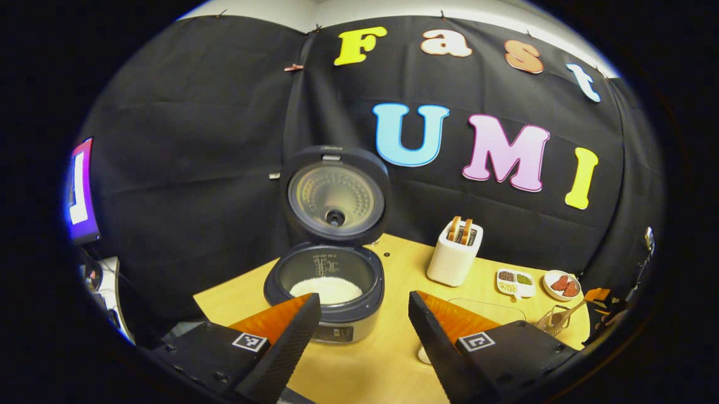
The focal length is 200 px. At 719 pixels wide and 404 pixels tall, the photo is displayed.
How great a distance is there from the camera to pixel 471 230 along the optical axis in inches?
22.87

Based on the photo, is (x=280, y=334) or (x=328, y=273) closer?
(x=280, y=334)

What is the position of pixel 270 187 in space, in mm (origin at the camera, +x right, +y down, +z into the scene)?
(-491, -91, 1022)

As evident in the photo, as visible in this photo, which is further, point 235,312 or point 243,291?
point 243,291

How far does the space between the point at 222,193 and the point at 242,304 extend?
0.605 m

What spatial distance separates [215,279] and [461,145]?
1.331 meters

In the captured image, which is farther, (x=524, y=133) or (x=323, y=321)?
(x=524, y=133)

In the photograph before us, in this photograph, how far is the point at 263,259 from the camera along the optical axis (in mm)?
1022

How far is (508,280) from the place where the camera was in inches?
19.39

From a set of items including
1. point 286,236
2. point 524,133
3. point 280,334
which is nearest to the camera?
point 280,334

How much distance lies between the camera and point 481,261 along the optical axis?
0.651 m

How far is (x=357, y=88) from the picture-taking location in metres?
0.844

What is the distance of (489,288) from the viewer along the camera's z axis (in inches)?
19.14

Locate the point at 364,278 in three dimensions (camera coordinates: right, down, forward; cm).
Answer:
(1.0, 19.6, 41.8)

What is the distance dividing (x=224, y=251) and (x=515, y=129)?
1.433 meters

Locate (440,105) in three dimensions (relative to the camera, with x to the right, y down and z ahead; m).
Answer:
(0.333, -0.457, 0.687)

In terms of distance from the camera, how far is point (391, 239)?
81.5cm

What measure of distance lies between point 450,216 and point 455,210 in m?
0.037

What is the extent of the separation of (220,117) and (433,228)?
3.649 feet

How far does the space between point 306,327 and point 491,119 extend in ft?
2.878

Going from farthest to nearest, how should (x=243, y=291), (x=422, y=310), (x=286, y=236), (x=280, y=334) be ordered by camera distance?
(x=286, y=236) → (x=243, y=291) → (x=422, y=310) → (x=280, y=334)

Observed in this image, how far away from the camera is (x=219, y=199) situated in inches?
29.62

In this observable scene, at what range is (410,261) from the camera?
2.193 ft
